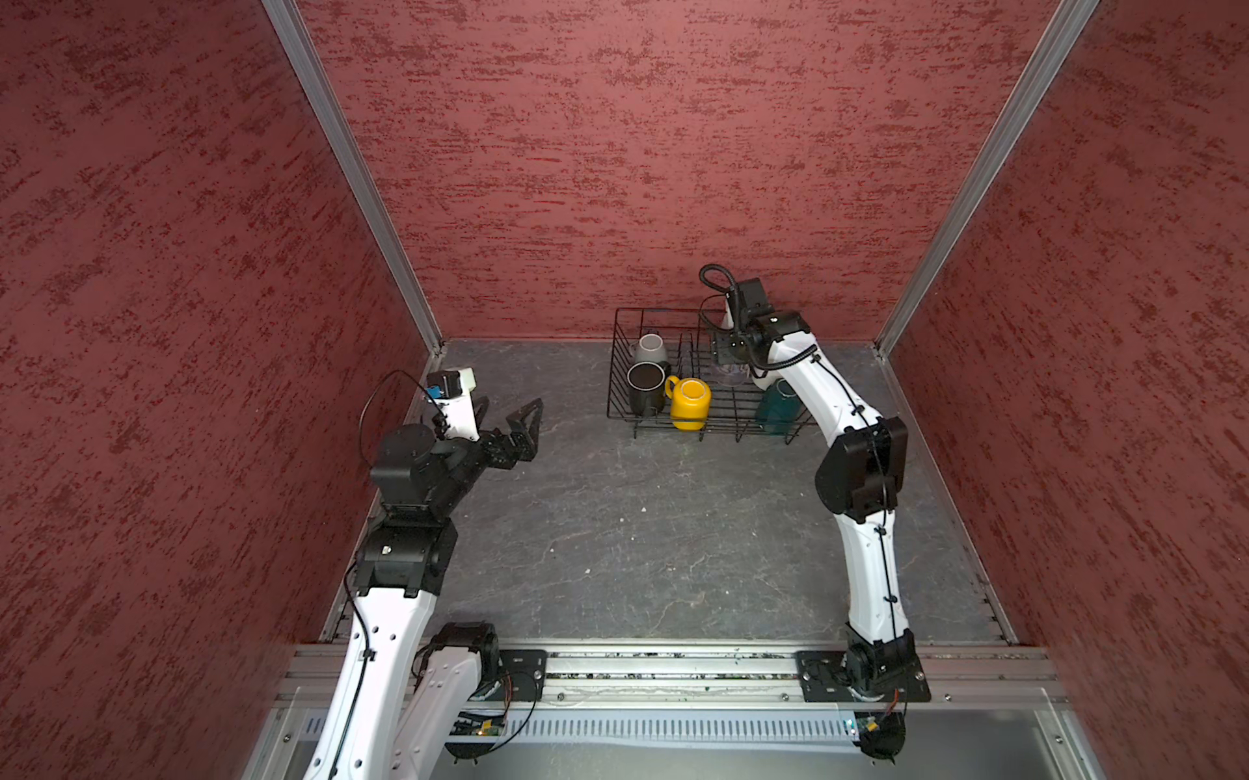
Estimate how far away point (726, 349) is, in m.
0.894
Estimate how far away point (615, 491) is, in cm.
96.8
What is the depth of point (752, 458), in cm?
102.9
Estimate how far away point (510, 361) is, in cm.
120.0
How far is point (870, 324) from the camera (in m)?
1.237
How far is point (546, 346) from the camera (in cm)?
123.7
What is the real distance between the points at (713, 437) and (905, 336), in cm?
59.2
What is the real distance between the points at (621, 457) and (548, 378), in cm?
28.8
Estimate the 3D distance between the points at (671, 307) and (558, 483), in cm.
51.1
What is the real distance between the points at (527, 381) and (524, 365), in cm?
5.9
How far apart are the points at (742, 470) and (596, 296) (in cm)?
54.2
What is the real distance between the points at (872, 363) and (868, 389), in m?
0.087
